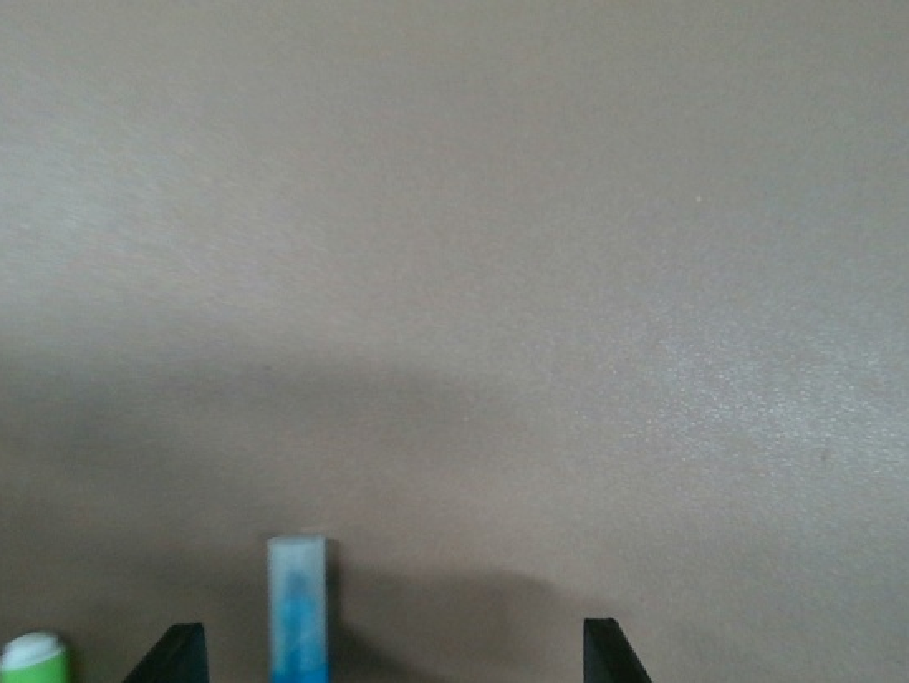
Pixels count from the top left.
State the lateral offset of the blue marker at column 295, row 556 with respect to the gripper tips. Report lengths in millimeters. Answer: 28 left
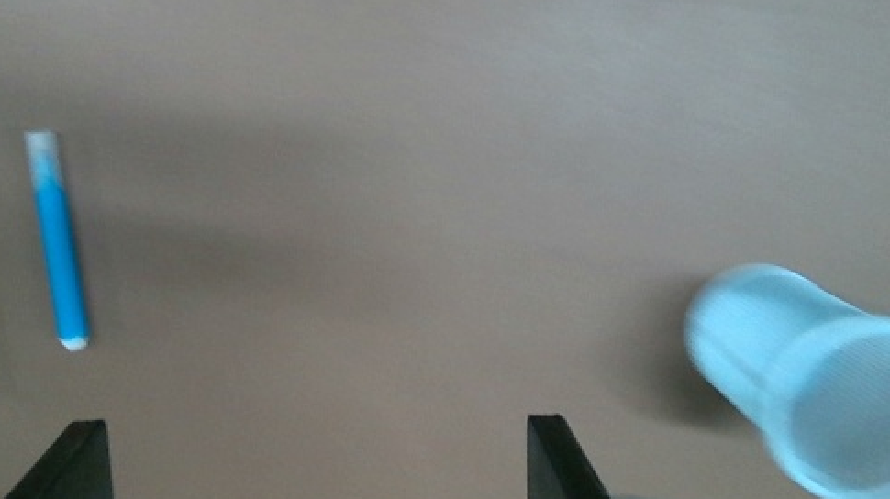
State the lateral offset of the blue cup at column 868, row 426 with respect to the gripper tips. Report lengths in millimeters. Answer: 263 right
